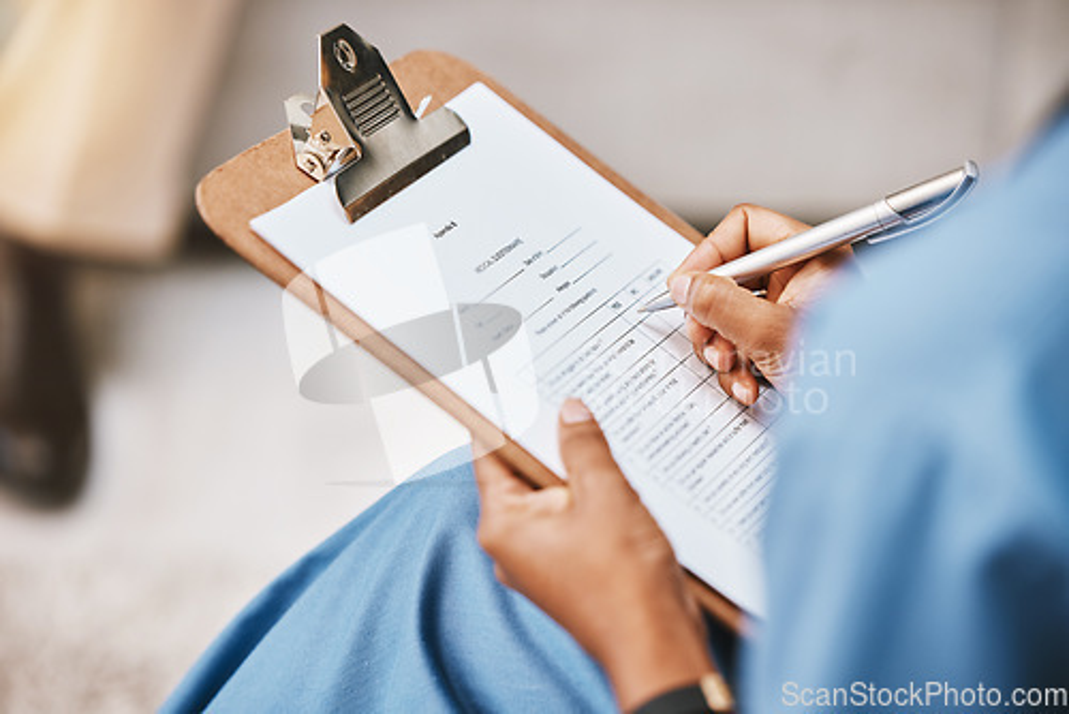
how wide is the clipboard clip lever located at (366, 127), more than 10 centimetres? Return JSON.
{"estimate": false}
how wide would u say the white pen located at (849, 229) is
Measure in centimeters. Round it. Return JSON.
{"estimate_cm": 1}
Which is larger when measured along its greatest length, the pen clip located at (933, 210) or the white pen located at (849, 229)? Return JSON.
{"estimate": "white pen"}
